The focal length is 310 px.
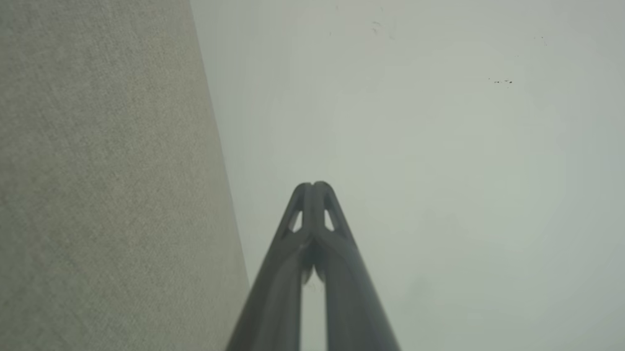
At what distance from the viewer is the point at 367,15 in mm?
501

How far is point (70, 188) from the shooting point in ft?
0.55

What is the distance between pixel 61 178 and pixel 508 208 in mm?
829

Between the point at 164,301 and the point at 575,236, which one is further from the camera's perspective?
the point at 575,236

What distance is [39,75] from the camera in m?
0.15

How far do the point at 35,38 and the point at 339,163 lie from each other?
0.56 meters

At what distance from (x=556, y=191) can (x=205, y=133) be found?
0.77m

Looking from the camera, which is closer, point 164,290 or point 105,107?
point 105,107

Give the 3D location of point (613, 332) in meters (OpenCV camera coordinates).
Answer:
(0.952, 0.502, 0.878)

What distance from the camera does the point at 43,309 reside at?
15.3 centimetres

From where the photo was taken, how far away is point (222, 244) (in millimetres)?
407

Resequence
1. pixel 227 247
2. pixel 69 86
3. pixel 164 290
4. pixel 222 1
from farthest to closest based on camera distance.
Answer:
pixel 222 1 → pixel 227 247 → pixel 164 290 → pixel 69 86

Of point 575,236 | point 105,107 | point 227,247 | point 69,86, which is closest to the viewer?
point 69,86

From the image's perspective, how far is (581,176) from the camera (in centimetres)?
65.2

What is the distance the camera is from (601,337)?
89.4 centimetres

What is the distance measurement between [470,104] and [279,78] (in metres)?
0.38

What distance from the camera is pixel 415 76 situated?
1.827ft

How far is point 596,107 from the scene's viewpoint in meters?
0.56

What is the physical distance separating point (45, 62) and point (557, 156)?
83.2 cm

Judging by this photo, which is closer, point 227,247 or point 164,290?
point 164,290

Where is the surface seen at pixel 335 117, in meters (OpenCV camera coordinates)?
(0.045, -0.117, 0.608)

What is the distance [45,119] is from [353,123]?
0.52 metres

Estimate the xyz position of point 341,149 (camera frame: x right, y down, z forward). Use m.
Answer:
(0.061, -0.056, 0.648)
